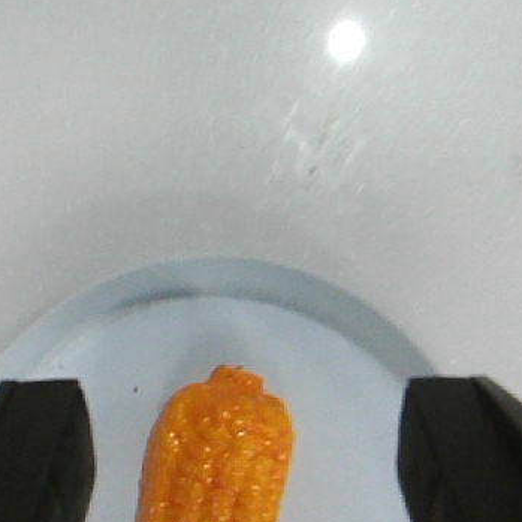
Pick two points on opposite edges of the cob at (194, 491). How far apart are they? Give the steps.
Actual size ~ 4.0 cm
Endpoints: (142, 484), (280, 503)
Size in pixels = sqrt((280 - 142)**2 + (503 - 484)**2) = 139 px
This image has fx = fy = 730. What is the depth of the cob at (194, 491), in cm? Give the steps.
Depth = focal length * actual size / size in pixels = 730 * 4.0 / 139 = 21.0 cm
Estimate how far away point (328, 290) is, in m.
0.254
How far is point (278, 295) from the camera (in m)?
0.251
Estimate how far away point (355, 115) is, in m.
0.269
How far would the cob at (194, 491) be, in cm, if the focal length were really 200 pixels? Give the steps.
Depth = focal length * actual size / size in pixels = 200 * 4.0 / 139 = 5.8 cm
